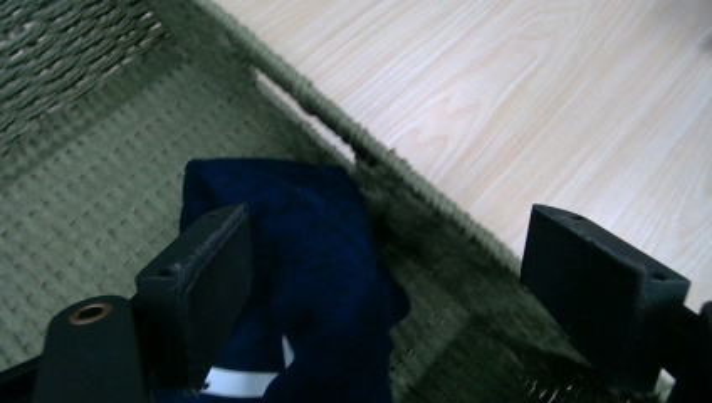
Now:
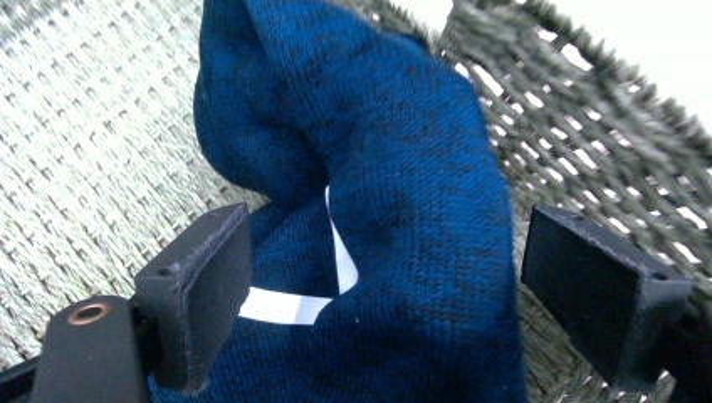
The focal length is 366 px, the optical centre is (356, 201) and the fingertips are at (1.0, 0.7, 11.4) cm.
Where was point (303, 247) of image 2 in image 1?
[257, 336]
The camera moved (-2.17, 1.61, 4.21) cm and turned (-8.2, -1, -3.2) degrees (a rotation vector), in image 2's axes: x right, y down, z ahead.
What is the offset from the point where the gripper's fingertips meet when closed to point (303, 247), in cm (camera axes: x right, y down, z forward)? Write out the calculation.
Match in image 1: (257, 336)
Lens distortion: small
Corrected for the turn = (257, 336) rotated by (8.2, 1, 3.2) degrees = (262, 273)
Shift in x = 262 - 303 = -41 px
Pixels from centre = 262 - 356 = -94 px
Depth = (focal length × move right - pixels from centre × move ahead) / shift = (366 × (-2.17) - (-94) × 4.21) / (-41) = (-794.22 - (-395.74)) / (-41) = -398.48 / (-41) = 9.7 cm
Right of the camera = (x - centre x) × depth / focal length = (303 - 356) × 9.7 / 366 = -1.4 cm
Down from the camera = (y - centre y) × depth / focal length = (247 - 201) × 9.7 / 366 = 1.2 cm
Offset = (right, down, depth) - fingertips = (-1.4, 1.2, 9.7) - (1.0, 0.7, 11.4) = (-2.4, 0.5, -1.7) cm
Would closing now pinch that exact spot? maybe
